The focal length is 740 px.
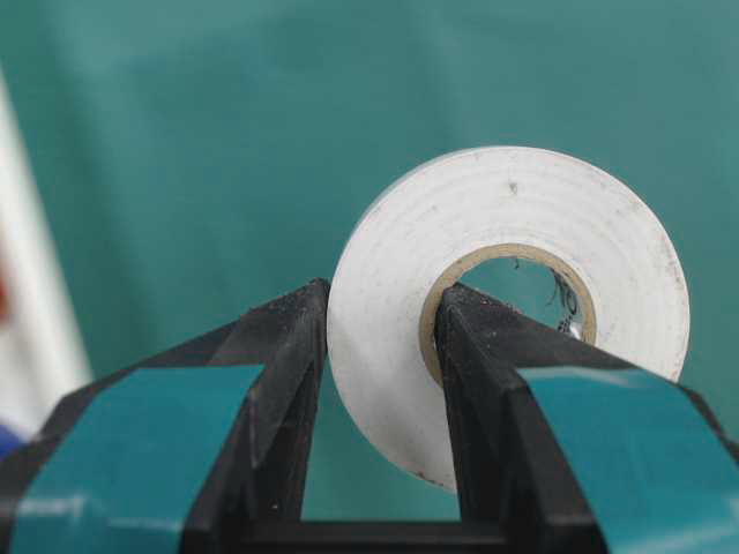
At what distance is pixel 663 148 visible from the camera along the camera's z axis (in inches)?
10.24

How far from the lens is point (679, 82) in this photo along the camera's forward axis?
0.851 feet

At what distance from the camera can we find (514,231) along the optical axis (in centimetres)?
14.7

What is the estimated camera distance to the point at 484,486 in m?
0.111

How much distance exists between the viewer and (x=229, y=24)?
271 mm

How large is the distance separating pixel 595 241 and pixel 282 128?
0.497 ft

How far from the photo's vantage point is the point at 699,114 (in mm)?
259

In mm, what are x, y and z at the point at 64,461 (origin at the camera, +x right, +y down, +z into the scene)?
(-33, 21, 80)

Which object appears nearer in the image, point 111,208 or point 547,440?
point 547,440

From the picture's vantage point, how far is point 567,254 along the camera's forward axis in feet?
0.478

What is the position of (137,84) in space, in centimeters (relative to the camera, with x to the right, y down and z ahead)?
(-8.3, -6.5, 27.3)

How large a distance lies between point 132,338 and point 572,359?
202mm

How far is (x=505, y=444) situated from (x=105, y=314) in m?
0.212

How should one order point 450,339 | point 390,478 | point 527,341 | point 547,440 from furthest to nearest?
point 390,478 > point 450,339 > point 527,341 > point 547,440

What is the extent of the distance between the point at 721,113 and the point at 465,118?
87 millimetres

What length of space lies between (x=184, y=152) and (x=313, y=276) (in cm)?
6.5

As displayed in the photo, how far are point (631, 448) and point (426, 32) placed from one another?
21.0cm

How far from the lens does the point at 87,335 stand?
272 mm

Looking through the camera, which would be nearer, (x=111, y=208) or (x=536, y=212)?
(x=536, y=212)

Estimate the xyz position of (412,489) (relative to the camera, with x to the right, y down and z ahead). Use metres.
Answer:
(0.017, 0.079, 0.260)

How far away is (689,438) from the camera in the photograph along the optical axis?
8.3 cm

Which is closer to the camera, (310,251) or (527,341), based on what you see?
(527,341)

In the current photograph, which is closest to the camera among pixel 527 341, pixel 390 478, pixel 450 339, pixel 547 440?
pixel 547 440
